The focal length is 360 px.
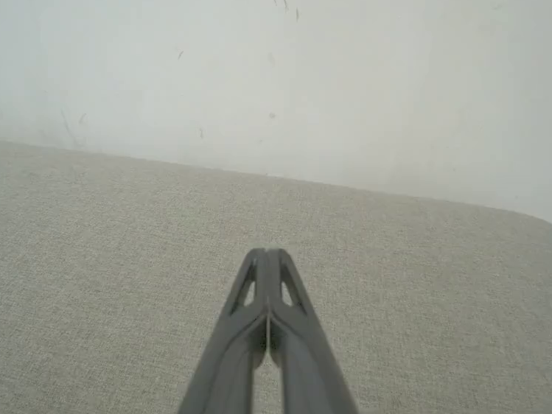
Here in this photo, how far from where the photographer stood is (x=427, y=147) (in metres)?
0.585

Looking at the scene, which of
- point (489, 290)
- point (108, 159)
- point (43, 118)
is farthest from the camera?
point (43, 118)

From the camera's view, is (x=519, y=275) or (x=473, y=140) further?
(x=473, y=140)

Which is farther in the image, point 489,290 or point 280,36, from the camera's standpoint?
point 280,36

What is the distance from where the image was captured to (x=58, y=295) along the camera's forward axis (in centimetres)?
27.6

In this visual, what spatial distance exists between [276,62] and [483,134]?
335 mm

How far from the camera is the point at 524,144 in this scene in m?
0.558

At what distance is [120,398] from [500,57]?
58.9cm

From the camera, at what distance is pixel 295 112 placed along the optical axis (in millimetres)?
585

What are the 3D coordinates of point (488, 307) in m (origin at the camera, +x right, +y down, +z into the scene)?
(0.186, 0.088, 0.317)

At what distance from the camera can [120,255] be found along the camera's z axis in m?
0.319

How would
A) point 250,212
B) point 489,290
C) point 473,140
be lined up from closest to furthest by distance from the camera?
point 489,290 < point 250,212 < point 473,140

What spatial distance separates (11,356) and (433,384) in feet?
0.944

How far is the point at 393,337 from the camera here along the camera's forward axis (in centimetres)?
27.6

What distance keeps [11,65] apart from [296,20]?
50.6 centimetres

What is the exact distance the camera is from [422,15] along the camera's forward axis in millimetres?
484

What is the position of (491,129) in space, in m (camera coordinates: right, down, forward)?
(0.327, -0.118, 0.553)

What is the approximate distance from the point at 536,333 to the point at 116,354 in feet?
1.085

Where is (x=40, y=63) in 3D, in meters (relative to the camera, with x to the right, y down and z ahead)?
(-0.404, -0.246, 0.609)

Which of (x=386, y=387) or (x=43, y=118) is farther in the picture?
(x=43, y=118)

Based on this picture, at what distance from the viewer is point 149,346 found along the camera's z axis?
0.249m

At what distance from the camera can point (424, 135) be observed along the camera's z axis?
22.56 inches

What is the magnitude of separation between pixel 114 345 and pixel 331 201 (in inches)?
11.27
